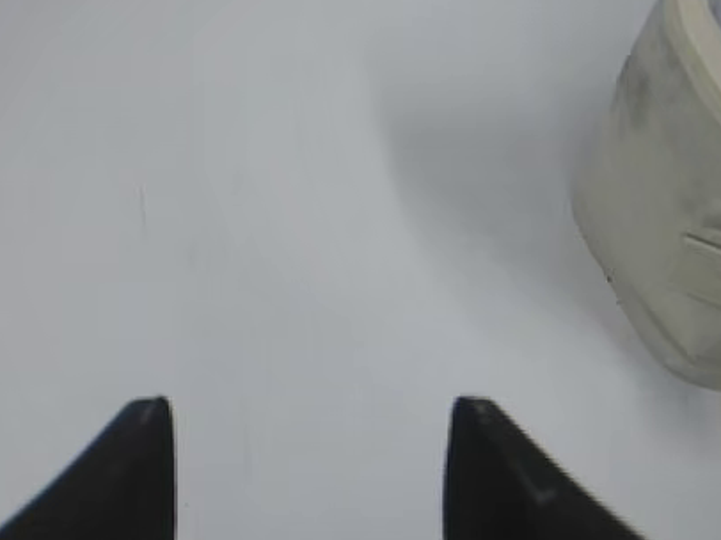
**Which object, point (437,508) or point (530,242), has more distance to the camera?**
point (530,242)

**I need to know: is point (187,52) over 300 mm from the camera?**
yes

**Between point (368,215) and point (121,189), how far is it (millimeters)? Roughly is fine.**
138 mm

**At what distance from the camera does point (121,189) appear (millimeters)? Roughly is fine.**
476 mm

